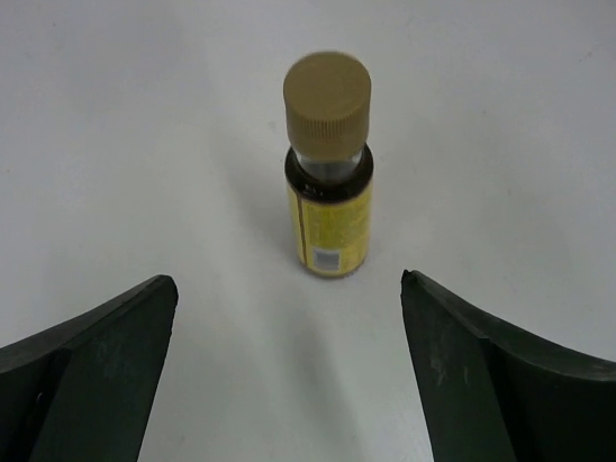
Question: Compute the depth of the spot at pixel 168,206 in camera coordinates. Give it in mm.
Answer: around 296 millimetres

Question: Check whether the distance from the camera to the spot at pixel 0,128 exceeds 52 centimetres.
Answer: no

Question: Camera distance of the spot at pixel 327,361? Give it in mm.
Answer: around 252 millimetres

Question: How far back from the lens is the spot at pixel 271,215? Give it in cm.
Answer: around 28.9 centimetres

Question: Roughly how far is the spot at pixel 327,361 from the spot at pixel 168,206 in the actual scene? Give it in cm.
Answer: around 14.5 centimetres

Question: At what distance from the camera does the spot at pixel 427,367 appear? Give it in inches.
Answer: around 4.7 inches

